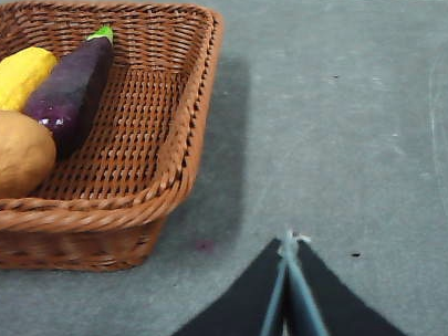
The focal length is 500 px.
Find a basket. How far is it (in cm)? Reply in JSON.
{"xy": [96, 214], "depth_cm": 21.8}
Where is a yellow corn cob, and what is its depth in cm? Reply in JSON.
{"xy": [4, 87], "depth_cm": 33.0}
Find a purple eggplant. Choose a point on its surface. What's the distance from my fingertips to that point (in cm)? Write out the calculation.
Where the fingertips would meet: at (292, 248), depth ≈ 13.4 cm
Purple eggplant: at (64, 103), depth ≈ 32.0 cm
Ahead = object depth - fingertip depth = 32.0 - 13.4 = 18.6 cm
Right of the fingertips ≈ -14.6 cm
Down from the fingertips ≈ -5.7 cm
Distance = √(ahead² + right² + down²) = √(18.6² + (-14.6)² + (-5.7)²) = 24.3 cm
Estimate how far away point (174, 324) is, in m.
0.247
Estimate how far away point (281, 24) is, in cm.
59.5
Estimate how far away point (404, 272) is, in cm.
28.3
